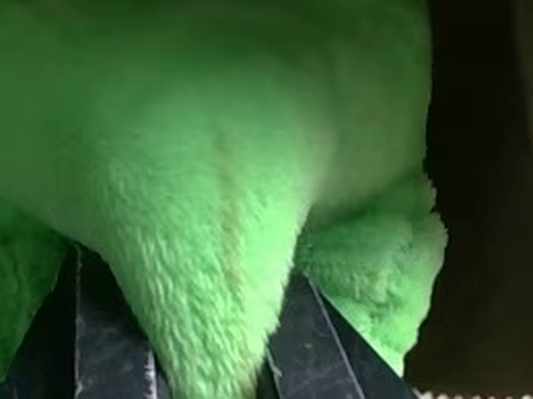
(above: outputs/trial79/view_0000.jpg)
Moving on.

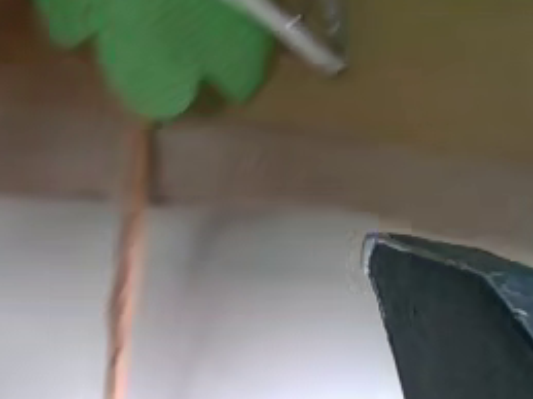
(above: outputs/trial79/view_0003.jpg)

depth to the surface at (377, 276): 0.112 m.
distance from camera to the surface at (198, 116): 0.149 m.
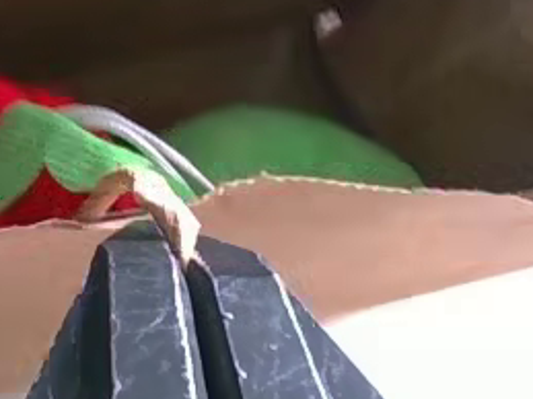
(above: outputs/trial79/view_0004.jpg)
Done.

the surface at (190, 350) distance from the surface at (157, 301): 0.006 m.
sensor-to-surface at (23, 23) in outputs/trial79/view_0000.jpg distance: 0.082 m.
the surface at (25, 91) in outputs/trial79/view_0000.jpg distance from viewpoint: 0.079 m.
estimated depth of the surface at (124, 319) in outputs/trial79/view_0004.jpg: 0.069 m.
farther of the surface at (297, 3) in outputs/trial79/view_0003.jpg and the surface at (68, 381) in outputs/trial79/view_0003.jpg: The surface at (297, 3) in outputs/trial79/view_0003.jpg.
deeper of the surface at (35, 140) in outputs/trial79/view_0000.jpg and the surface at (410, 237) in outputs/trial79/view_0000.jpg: The surface at (410, 237) in outputs/trial79/view_0000.jpg.
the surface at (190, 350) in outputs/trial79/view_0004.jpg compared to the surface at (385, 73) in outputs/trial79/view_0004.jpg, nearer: The surface at (190, 350) in outputs/trial79/view_0004.jpg.
